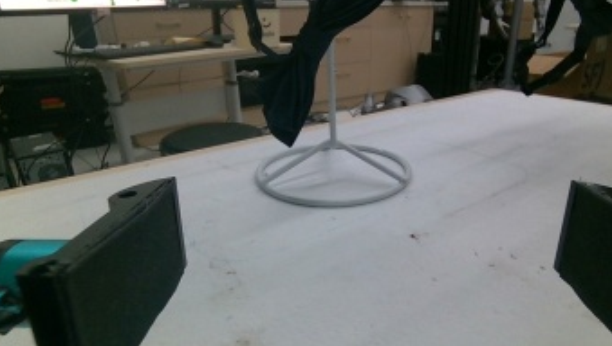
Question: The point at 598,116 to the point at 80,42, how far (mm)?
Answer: 1706 millimeters

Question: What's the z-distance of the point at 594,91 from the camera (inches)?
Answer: 81.4 inches

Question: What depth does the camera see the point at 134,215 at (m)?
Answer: 0.075 meters

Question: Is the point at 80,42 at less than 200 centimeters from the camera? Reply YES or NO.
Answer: YES

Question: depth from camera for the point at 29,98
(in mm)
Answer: 2285 millimeters

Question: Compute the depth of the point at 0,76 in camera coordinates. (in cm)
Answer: 221.3 centimeters

